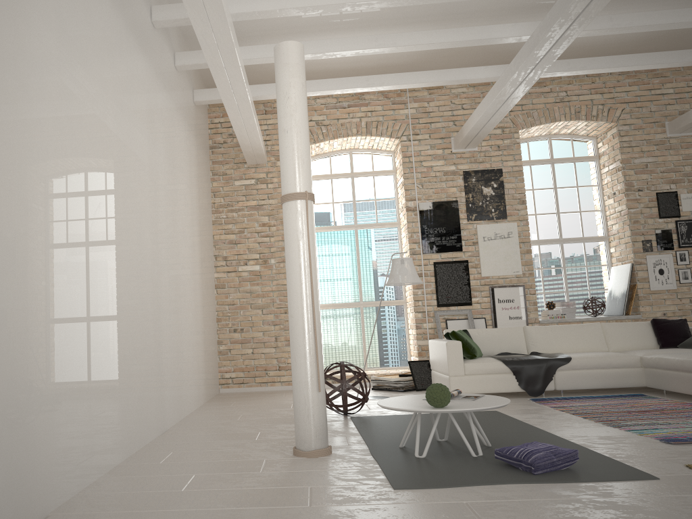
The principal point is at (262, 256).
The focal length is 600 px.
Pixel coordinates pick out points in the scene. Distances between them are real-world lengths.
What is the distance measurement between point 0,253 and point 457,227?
24.6 feet

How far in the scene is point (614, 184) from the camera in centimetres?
925

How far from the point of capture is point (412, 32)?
7.01 metres

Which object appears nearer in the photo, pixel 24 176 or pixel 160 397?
pixel 24 176

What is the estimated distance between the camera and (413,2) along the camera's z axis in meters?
6.05

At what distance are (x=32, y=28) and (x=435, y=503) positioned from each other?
3.32 metres

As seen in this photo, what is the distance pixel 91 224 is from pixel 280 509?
222 cm

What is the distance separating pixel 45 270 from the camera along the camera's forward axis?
334cm

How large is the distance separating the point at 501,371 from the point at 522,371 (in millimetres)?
223

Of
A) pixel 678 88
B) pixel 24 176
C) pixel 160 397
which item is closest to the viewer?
pixel 24 176

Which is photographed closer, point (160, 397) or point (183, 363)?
point (160, 397)

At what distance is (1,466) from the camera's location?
2.76m

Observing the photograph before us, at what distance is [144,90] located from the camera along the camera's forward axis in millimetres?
5748

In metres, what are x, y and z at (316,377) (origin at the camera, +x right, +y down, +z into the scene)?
(0.39, 0.87, 4.34)

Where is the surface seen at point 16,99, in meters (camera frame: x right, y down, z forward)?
(-1.28, -0.81, 3.12)

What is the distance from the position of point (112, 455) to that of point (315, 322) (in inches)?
67.6

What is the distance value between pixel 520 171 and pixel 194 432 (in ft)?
21.1

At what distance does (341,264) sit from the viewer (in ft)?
32.4

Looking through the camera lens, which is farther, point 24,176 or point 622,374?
point 622,374

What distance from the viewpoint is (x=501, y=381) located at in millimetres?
6764

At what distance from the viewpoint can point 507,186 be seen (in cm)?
910

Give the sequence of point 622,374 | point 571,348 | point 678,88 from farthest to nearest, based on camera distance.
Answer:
point 678,88 > point 571,348 > point 622,374

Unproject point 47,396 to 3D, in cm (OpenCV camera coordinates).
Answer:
(-117, 76, 327)
